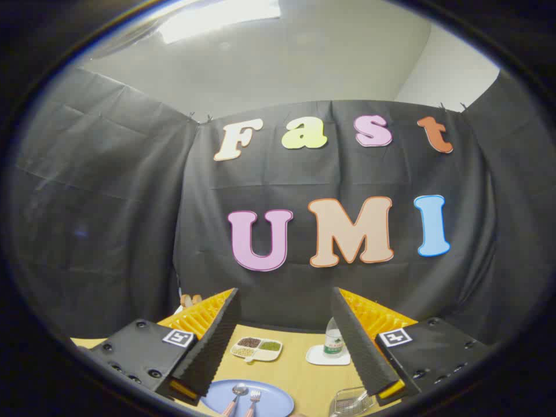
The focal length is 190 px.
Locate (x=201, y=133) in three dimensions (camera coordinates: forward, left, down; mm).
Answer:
(1180, 554, -614)

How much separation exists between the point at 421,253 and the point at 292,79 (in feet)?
6.649

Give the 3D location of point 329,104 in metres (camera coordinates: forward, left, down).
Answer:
(0.945, -0.293, -0.719)

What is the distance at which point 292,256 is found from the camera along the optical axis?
0.777m

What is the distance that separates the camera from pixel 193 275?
34.67 inches

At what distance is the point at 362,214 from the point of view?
73.1cm

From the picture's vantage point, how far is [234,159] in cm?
102.1

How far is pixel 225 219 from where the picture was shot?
0.928 m

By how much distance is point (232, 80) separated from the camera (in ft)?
4.765

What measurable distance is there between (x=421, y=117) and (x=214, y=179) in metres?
1.266

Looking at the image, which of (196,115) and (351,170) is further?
(196,115)

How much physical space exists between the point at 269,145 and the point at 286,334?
1045 millimetres

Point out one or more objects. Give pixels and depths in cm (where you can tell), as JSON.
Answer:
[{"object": "small plastic bottle", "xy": [333, 339], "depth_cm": 39.9}, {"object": "spoon", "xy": [237, 394]}, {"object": "white divided dish", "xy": [257, 348], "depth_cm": 46.7}, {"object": "wire cutlery holder", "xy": [351, 402]}, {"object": "table", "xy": [299, 370]}, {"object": "blue plate", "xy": [270, 398]}]

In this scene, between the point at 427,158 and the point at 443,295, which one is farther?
the point at 427,158

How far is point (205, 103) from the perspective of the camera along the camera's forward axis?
1.551m

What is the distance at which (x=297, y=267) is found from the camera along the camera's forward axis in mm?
756

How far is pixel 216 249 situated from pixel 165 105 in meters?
1.160

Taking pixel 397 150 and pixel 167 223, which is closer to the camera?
pixel 397 150
